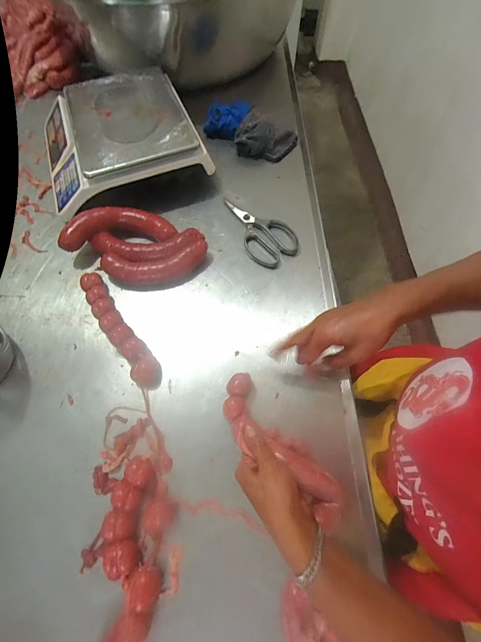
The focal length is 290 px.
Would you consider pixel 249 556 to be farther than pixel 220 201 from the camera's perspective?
No

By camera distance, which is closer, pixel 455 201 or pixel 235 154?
pixel 235 154

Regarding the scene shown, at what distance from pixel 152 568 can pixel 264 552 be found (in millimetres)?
138

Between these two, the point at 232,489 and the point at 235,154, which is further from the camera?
the point at 235,154

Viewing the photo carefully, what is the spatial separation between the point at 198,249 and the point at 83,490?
0.418 m

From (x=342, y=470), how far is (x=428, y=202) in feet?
4.436

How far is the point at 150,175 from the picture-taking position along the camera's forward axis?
56.6 centimetres

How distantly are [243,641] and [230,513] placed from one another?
12.3cm

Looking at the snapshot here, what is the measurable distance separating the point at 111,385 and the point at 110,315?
0.373 ft

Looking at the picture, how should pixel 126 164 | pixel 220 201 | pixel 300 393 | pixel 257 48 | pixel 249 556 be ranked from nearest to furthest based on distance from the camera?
pixel 249 556, pixel 300 393, pixel 126 164, pixel 220 201, pixel 257 48

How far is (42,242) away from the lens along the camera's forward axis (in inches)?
22.98

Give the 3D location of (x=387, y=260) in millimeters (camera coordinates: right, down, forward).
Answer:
(825, -340, 1602)

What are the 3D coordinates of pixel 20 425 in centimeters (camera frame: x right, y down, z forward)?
(-33.5, 15.9, 43.6)

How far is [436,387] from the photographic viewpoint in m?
0.289

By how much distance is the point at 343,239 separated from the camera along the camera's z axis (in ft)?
5.571

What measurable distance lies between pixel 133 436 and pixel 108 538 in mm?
119

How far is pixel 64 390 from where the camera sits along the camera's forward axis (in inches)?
17.91

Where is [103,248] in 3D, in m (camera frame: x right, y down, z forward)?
(-0.259, -0.137, 0.544)

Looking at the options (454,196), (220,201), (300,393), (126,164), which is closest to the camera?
(300,393)

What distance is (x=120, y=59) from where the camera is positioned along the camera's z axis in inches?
31.68

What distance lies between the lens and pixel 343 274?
1659 millimetres

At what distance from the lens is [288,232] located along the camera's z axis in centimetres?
57.8

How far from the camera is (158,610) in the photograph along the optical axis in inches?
13.22
